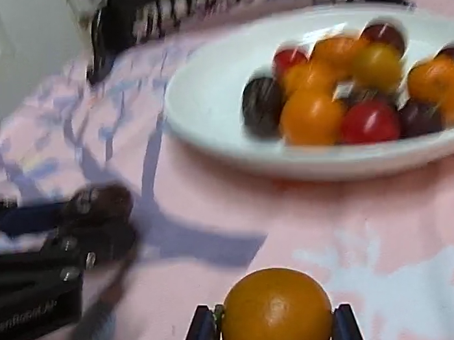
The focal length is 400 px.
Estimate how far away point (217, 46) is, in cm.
33.2
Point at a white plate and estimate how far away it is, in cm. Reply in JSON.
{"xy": [204, 92], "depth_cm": 30.0}
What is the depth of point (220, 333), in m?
0.124
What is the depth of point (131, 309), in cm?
18.3
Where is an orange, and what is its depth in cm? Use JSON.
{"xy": [276, 326], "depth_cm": 11.2}
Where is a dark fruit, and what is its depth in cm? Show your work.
Pixel: (262, 96)
Edge pixels: (262, 76), (262, 137)
Span in the image = 137 − 76 = 61 px
True span ≈ 3.7 cm
Distance from the camera = focal length × true span ÷ span in the image = 400 × 3.7 ÷ 61 = 24.3 cm
